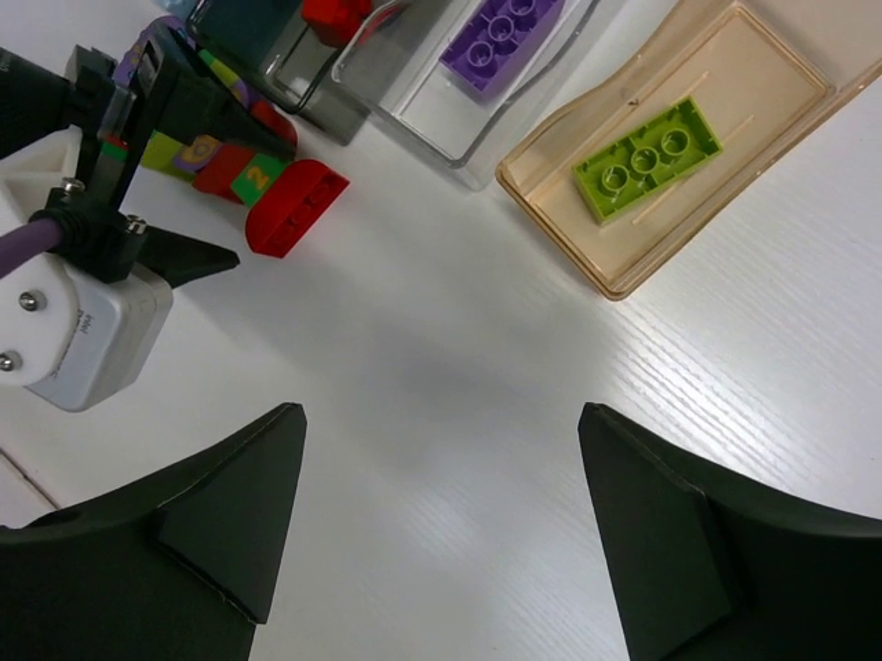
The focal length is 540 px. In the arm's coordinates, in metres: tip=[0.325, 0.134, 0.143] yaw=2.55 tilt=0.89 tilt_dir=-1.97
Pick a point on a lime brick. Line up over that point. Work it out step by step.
Lime brick: pixel (647, 161)
Where the gripper would land: (506, 379)
Gap right in the picture ≈ 0.074 m
Gap up in the picture ≈ 0.111 m
Picture right, in the arm's axes = (cos(yaw), sin(yaw)) = (cos(2.55), sin(2.55)) = (-0.830, 0.558)
Picture up, in the arm's axes = (-sin(yaw), cos(yaw)) = (-0.558, -0.830)
Move = gap right × picture right + gap up × picture up = 0.074 × (-0.830, 0.558) + 0.111 × (-0.558, -0.830) = (-0.123, -0.051) m
Goal = tip + move = (0.325, 0.134) + (-0.123, -0.051) = (0.202, 0.083) m
Length of the move = √((-0.123)² + (-0.051)²) = 0.133 m
Lined up before moving (within 0.02 m)? 0.133 ≥ 0.02, so no
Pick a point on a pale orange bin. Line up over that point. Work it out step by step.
Pale orange bin: pixel (772, 83)
Where the gripper would land: (506, 379)
Gap right in the picture ≈ 0.137 m
Gap up in the picture ≈ 0.151 m
Picture right, in the arm's axes = (cos(yaw), sin(yaw)) = (cos(2.55), sin(2.55)) = (-0.830, 0.558)
Picture up, in the arm's axes = (-sin(yaw), cos(yaw)) = (-0.558, -0.830)
Move = gap right × picture right + gap up × picture up = 0.137 × (-0.830, 0.558) + 0.151 × (-0.558, -0.830) = (-0.198, -0.049) m
Goal = tip + move = (0.325, 0.134) + (-0.198, -0.049) = (0.127, 0.085) m
Length of the move = √((-0.198)² + (-0.049)²) = 0.204 m
Lined up before moving (within 0.02 m)? 0.204 ≥ 0.02, so no
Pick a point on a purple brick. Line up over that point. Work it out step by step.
Purple brick: pixel (499, 39)
Where the gripper would land: (506, 379)
Gap right in the picture ≈ 0.001 m
Gap up in the picture ≈ 0.176 m
Picture right, in the arm's axes = (cos(yaw), sin(yaw)) = (cos(2.55), sin(2.55)) = (-0.830, 0.558)
Picture up, in the arm's axes = (-sin(yaw), cos(yaw)) = (-0.558, -0.830)
Move = gap right × picture right + gap up × picture up = 0.001 × (-0.830, 0.558) + 0.176 × (-0.558, -0.830) = (-0.099, -0.146) m
Goal = tip + move = (0.325, 0.134) + (-0.099, -0.146) = (0.226, -0.012) m
Length of the move = √((-0.099)² + (-0.146)²) = 0.176 m
Lined up before moving (within 0.02 m)? 0.176 ≥ 0.02, so no
